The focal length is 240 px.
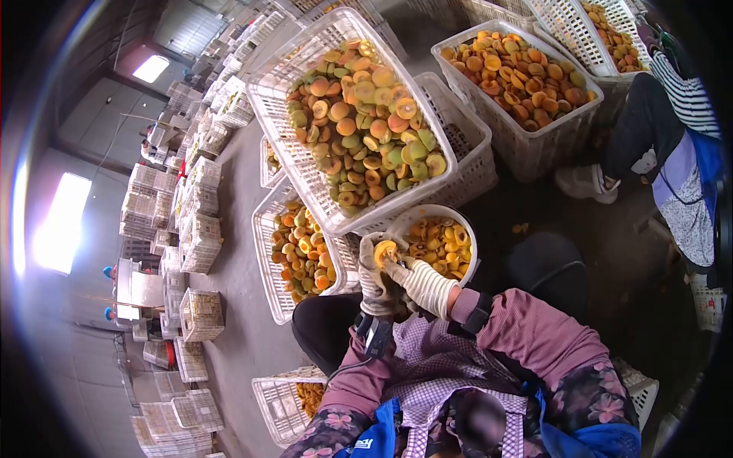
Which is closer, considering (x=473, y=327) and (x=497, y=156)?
(x=473, y=327)

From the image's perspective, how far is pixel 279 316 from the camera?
0.740m

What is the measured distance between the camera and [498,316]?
26.7cm

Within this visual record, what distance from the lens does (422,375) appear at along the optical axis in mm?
381

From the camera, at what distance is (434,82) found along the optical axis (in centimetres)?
63.2

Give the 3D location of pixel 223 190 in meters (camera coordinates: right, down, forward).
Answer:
(-1.520, -0.434, 1.932)

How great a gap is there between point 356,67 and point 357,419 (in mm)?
758

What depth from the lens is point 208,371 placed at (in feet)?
5.427

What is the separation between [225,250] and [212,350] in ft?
3.152

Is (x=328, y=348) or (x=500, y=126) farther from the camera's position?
(x=500, y=126)

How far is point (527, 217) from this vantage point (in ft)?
2.725

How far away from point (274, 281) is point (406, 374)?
0.639 meters

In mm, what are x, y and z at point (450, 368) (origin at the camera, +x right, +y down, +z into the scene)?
(133, 243, 358)

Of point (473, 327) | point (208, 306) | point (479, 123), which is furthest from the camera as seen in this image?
point (208, 306)

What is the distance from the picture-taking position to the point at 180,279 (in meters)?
2.267

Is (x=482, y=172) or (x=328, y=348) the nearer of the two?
(x=328, y=348)

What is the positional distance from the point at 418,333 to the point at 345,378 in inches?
8.06

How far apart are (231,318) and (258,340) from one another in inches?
16.32

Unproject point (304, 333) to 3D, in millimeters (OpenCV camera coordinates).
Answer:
(-152, 209, 449)

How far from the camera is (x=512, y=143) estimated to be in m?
0.560

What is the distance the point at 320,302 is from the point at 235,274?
1.344 meters

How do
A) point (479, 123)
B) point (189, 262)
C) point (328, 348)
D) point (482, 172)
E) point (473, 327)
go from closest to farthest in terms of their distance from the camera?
point (473, 327)
point (328, 348)
point (479, 123)
point (482, 172)
point (189, 262)

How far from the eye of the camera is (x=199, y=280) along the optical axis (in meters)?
1.934
